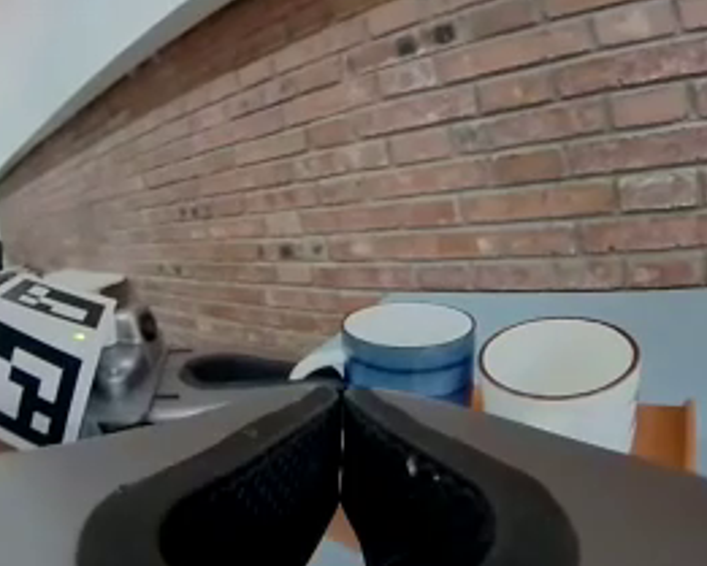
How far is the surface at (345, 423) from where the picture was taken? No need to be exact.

11 centimetres

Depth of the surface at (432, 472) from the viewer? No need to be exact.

8 centimetres

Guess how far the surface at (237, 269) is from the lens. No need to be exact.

106 centimetres

